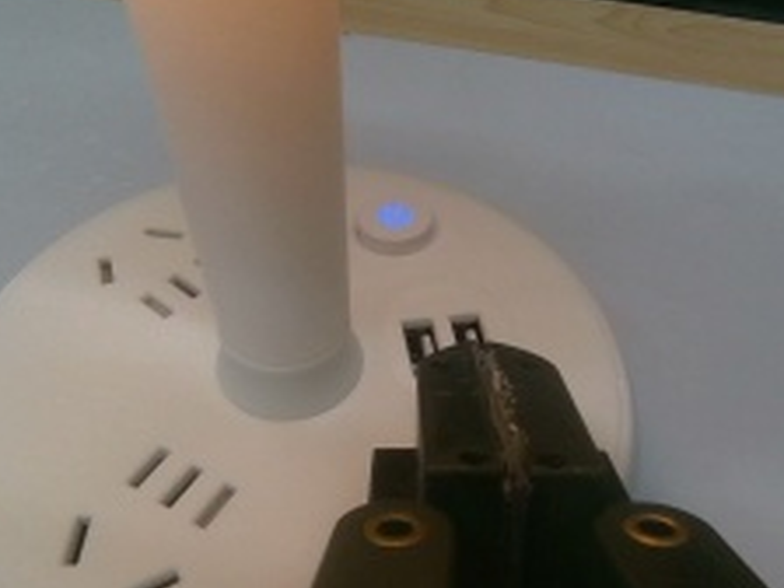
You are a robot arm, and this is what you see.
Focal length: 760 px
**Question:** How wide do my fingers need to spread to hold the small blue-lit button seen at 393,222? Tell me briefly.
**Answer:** The width across the small blue-lit button seen at 393,222 works out to 1.5 centimetres.

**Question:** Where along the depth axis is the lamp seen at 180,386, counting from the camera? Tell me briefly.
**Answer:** The lamp seen at 180,386 appears at a camera distance of 12.6 centimetres.

